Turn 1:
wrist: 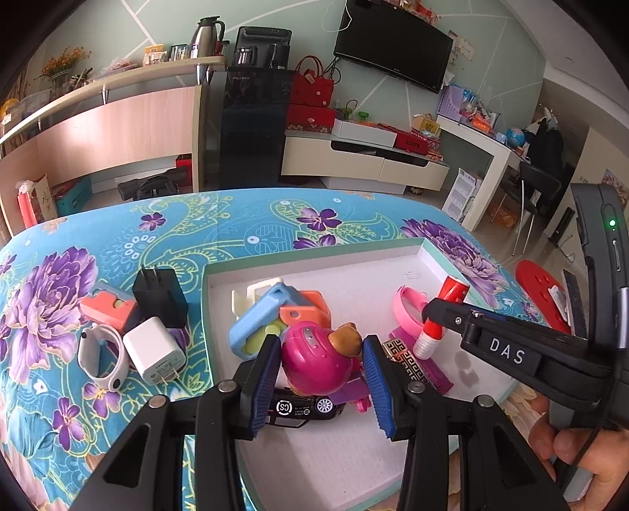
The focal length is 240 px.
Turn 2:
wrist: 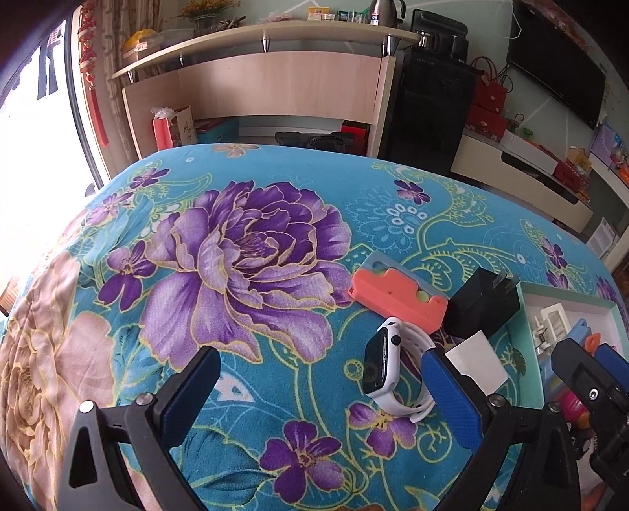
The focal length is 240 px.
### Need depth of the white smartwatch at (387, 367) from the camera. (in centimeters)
11.5

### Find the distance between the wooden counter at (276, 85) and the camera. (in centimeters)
97.9

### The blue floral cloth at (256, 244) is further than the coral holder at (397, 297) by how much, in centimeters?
4.8

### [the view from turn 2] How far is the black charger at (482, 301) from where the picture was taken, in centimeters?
12.9

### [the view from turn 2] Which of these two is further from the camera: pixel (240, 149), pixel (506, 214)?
pixel (240, 149)

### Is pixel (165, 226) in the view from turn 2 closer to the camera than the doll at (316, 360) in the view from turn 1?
no

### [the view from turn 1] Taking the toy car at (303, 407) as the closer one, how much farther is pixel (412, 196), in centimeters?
159.6

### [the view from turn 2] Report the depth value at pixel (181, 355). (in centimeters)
13.4

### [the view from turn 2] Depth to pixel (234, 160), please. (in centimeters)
29.4

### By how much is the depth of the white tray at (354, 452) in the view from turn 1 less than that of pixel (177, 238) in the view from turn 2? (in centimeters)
5.7

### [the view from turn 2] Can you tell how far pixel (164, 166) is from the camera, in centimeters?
29.1

